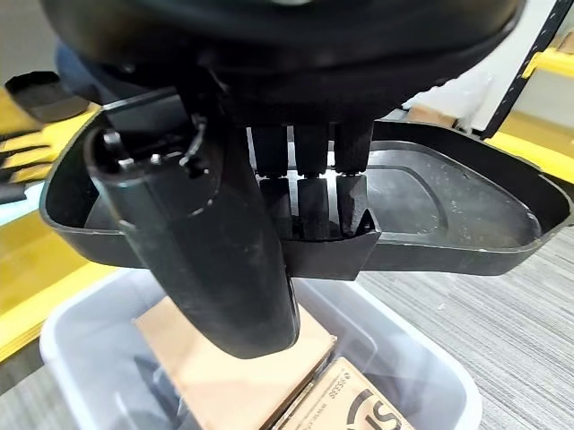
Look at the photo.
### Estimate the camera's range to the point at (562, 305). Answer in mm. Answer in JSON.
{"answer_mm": 948}

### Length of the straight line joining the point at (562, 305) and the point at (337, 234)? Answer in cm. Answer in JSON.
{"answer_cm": 130.6}

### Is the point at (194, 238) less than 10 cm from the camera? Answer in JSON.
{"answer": true}

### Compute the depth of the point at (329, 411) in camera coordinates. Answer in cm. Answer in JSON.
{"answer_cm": 40.0}

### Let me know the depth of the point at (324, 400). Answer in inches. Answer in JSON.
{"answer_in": 16.2}

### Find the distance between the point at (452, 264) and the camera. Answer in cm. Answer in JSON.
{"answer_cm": 12.8}

